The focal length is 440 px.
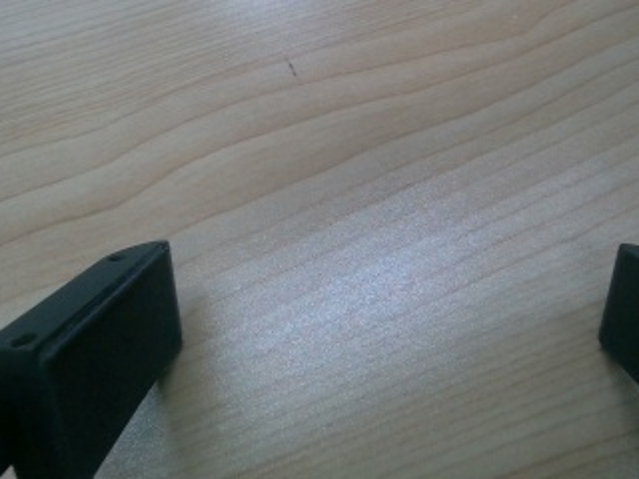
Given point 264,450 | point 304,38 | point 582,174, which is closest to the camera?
point 264,450

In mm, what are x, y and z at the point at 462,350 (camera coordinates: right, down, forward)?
(33, 26, 99)

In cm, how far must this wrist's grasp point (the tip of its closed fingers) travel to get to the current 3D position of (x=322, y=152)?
3.8

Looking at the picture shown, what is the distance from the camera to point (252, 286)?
0.356 feet

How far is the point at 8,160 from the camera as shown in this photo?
0.423 feet

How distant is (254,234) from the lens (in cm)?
11.4

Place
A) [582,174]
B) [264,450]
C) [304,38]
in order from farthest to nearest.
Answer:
[304,38], [582,174], [264,450]

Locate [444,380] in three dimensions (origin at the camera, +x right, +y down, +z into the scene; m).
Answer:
(0.028, 0.032, 0.096)

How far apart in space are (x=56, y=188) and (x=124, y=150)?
20 mm

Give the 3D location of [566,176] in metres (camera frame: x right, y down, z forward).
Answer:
(0.068, -0.017, 0.115)

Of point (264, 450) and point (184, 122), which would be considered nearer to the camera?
point (264, 450)

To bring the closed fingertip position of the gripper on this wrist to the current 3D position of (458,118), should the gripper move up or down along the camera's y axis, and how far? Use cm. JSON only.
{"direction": "up", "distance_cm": 4.3}

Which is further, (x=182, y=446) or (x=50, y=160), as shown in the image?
(x=50, y=160)

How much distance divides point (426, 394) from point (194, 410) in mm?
52

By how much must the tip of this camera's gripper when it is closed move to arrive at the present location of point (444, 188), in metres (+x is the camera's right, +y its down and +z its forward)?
(0.016, -0.021, 0.003)

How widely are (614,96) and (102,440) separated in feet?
0.507

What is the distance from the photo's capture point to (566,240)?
0.108 metres

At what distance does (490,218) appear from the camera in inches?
4.39

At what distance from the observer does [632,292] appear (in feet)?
0.246

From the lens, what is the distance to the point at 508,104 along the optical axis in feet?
0.414

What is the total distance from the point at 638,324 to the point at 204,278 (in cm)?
9.4

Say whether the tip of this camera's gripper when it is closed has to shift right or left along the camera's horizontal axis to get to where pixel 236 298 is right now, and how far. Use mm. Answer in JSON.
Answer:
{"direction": "left", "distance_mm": 38}

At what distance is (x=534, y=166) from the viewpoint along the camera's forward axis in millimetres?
117

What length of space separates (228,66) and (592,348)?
0.424 ft

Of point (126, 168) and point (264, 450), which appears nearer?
point (264, 450)

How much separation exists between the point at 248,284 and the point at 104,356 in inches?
1.72

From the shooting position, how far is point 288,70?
5.37 inches
